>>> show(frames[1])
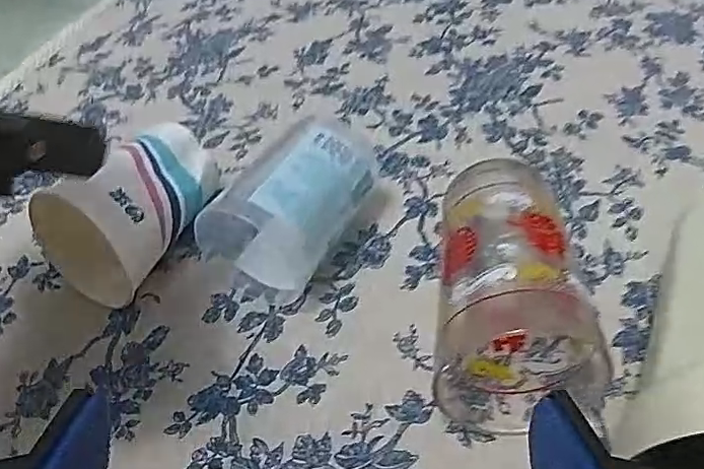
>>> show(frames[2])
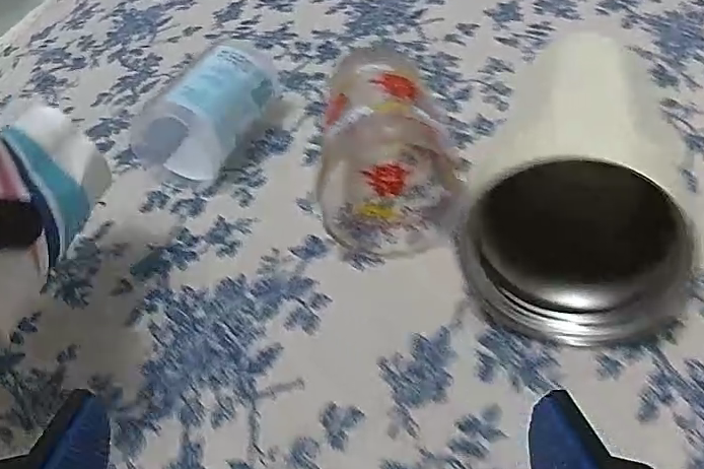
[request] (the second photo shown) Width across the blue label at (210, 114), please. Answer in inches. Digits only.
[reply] 1.8
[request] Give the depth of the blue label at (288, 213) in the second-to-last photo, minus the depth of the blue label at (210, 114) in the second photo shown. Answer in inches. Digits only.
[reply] -2.4
